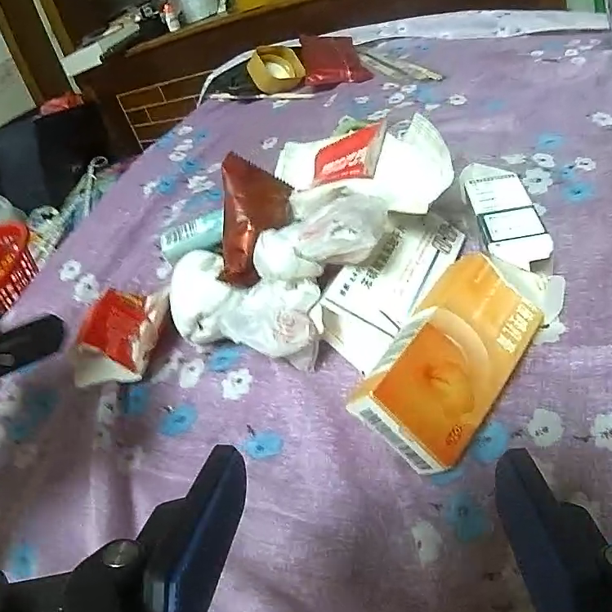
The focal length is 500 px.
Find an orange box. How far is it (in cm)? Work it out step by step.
Location: (448, 366)
Edges: (403, 326), (496, 398)
Size in the image = sqrt((496 - 403)^2 + (398 - 326)^2) = 118 px
Physical size ≈ 5.3 cm
Depth = focal length * physical size / size in the image = 500 * 5.3 / 118 = 22.5 cm
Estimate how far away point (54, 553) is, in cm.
21.1
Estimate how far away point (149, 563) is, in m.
0.071
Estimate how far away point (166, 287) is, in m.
0.359
